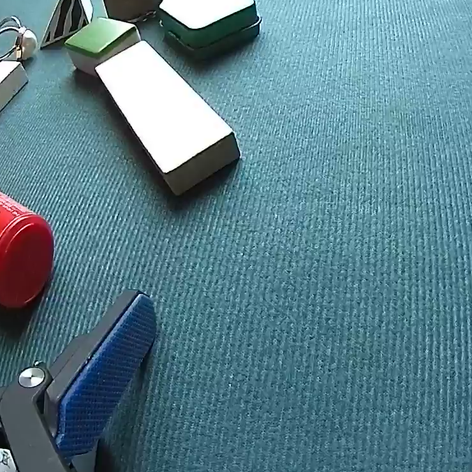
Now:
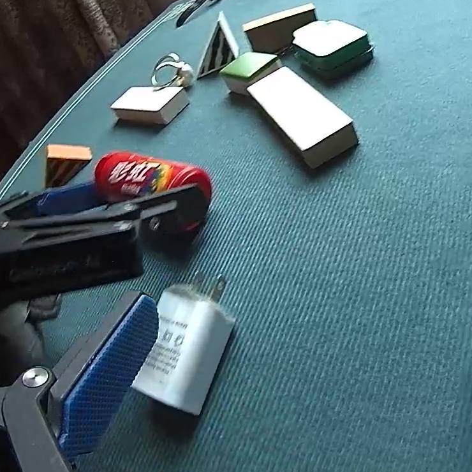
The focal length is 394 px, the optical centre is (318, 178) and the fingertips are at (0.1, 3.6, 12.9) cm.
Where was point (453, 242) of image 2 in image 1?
[379, 318]
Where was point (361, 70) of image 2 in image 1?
[243, 49]
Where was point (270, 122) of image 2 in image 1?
[122, 120]
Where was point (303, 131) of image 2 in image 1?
[165, 144]
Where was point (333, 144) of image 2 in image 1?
[207, 162]
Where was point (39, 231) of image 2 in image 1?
out of view
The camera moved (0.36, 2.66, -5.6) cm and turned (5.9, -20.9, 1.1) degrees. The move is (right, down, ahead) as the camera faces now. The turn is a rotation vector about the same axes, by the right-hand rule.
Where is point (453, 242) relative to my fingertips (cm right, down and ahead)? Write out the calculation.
Same point in image 1: (379, 318)
Lens distortion: small
With the camera's turn undone = (379, 318) rotated by (-5.9, 20.9, -1.1) degrees = (554, 387)
Parallax in y = 387 - 242 = 145 px
Pixels from centre = 387 - 178 = 209 px
Depth = (focal length * move down - pixels from centre * move ahead) / parallax = (394 * 2.66 - 209 * (-5.6)) / 145 = (1048.04 - (-1170.4)) / 145 = 2218.44 / 145 = 15.3 cm
Right of the camera ≈ 5.5 cm
Down from the camera ≈ 2.6 cm
Offset = (right, down, depth) - fingertips = (5.5, 2.6, 15.3) - (0.1, 3.6, 12.9) = (5.4, -1.0, 2.4) cm
If I closed now, would that point be between the fingertips? no
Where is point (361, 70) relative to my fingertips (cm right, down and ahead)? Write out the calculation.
Same point in image 1: (243, 49)
Lens distortion: too large to triangulate
Depth ≈ 25.8 cm
Right of the camera ≈ 2.9 cm
Down from the camera ≈ -7.3 cm
Offset = (right, down, depth) - fingertips = (2.9, -7.3, 25.8) - (0.1, 3.6, 12.9) = (2.8, -10.9, 12.9) cm
If I closed now, would that point be between the fingertips? no
